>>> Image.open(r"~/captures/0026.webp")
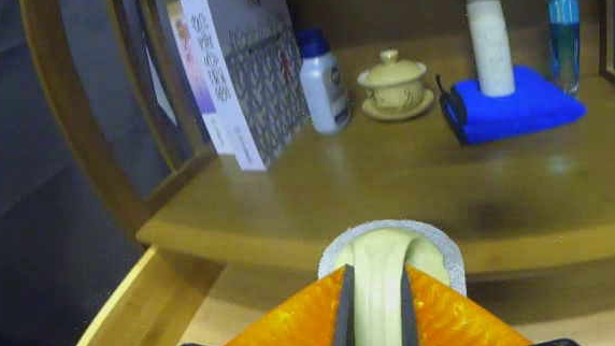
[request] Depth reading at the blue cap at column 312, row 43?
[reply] The blue cap at column 312, row 43 sits 0.350 metres from the camera.
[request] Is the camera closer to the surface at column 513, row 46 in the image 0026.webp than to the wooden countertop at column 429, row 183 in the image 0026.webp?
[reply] No.
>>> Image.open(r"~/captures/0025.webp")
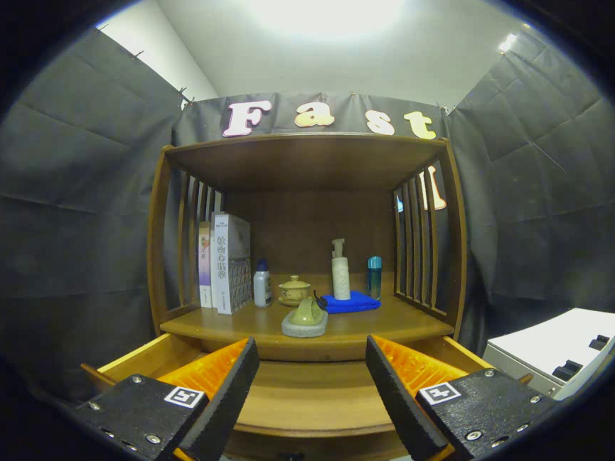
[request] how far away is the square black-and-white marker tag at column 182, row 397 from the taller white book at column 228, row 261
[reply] The estimated distance from the square black-and-white marker tag at column 182, row 397 to the taller white book at column 228, row 261 is 0.428 metres.
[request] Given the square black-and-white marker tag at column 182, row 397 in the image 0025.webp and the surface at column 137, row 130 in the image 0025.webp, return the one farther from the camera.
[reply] Between the square black-and-white marker tag at column 182, row 397 in the image 0025.webp and the surface at column 137, row 130 in the image 0025.webp, the more distant from the lens is the surface at column 137, row 130 in the image 0025.webp.
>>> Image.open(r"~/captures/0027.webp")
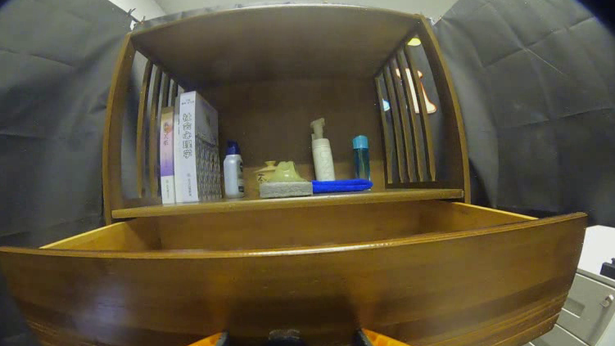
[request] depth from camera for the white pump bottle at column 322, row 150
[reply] From the viewpoint of this photo, the white pump bottle at column 322, row 150 is 0.603 metres away.
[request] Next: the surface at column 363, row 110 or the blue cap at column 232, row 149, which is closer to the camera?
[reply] From the camera's viewpoint, the closer of the surface at column 363, row 110 and the blue cap at column 232, row 149 is the blue cap at column 232, row 149.
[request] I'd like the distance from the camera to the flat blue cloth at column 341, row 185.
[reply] The range from the camera to the flat blue cloth at column 341, row 185 is 0.521 metres.
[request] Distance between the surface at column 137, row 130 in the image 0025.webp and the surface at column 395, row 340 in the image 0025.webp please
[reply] In the real scene, the surface at column 137, row 130 in the image 0025.webp and the surface at column 395, row 340 in the image 0025.webp are separated by 1.377 metres, point to point.
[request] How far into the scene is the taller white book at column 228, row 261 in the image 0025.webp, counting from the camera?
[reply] From where the picture was taken, the taller white book at column 228, row 261 in the image 0025.webp is about 0.468 metres away.
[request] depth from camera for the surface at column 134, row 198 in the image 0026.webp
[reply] The surface at column 134, row 198 in the image 0026.webp sits 0.324 metres from the camera.
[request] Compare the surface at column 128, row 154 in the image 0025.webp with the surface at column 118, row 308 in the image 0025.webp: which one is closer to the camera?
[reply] Looking at the surface at column 128, row 154 in the image 0025.webp and the surface at column 118, row 308 in the image 0025.webp, the camera sits closer to the surface at column 118, row 308 in the image 0025.webp.
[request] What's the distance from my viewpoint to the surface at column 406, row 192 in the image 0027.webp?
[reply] The distance from the camera to the surface at column 406, row 192 in the image 0027.webp is 0.346 metres.
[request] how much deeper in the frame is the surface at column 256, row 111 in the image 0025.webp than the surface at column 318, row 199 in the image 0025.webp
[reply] How much farther the surface at column 256, row 111 in the image 0025.webp is than the surface at column 318, row 199 in the image 0025.webp from the camera: 0.601 metres.
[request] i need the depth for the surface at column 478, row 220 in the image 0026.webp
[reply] The range from the camera to the surface at column 478, row 220 in the image 0026.webp is 0.222 metres.
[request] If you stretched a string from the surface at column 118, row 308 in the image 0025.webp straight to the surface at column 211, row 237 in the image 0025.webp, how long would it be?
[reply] A straight line from the surface at column 118, row 308 in the image 0025.webp to the surface at column 211, row 237 in the image 0025.webp would be 0.646 metres long.
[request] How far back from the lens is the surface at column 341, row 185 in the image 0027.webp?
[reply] The distance from the camera to the surface at column 341, row 185 in the image 0027.webp is 0.521 metres.
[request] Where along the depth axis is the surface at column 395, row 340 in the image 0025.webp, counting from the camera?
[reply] The scene depth at the surface at column 395, row 340 in the image 0025.webp is 0.310 metres.
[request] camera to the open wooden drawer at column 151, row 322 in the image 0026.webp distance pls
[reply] Measured from the camera, the open wooden drawer at column 151, row 322 in the image 0026.webp is 0.291 metres away.
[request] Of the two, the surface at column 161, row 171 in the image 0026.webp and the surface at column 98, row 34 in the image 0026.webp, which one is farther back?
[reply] Checking the surface at column 161, row 171 in the image 0026.webp against the surface at column 98, row 34 in the image 0026.webp, the farther from the camera turns out to be the surface at column 161, row 171 in the image 0026.webp.
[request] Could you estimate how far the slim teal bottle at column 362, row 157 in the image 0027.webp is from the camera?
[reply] The slim teal bottle at column 362, row 157 in the image 0027.webp lies at roughly 0.597 metres from the camera.
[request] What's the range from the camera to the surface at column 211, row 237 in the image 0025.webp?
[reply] Relative to the camera, the surface at column 211, row 237 in the image 0025.webp sits at a depth of 0.509 metres.
